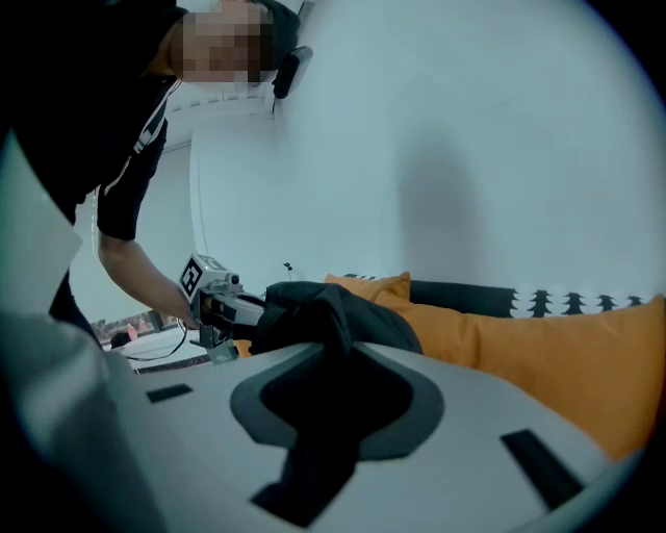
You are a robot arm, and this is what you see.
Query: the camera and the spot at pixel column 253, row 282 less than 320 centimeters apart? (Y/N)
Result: Y
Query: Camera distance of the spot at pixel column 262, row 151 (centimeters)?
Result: 148.7 centimeters
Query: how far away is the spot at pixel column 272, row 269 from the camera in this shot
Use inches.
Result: 62.5 inches
